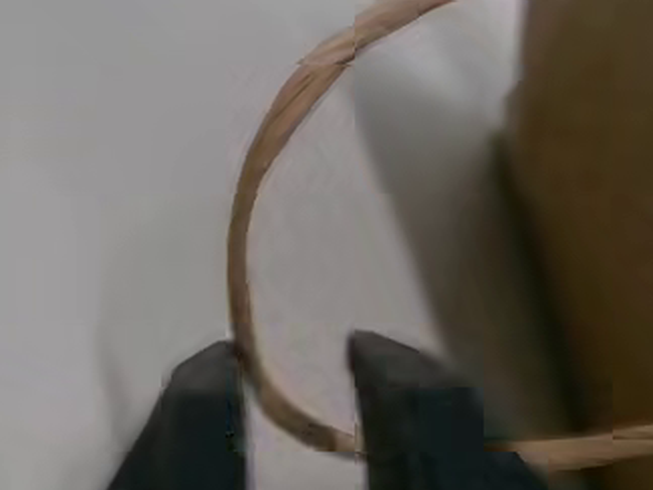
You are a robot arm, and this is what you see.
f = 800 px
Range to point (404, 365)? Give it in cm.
8.4
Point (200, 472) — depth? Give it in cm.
6.7
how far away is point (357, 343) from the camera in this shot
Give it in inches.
3.7
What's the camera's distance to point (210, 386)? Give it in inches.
3.1
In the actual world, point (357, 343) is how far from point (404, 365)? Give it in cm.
1.0
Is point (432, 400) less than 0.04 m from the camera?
nope
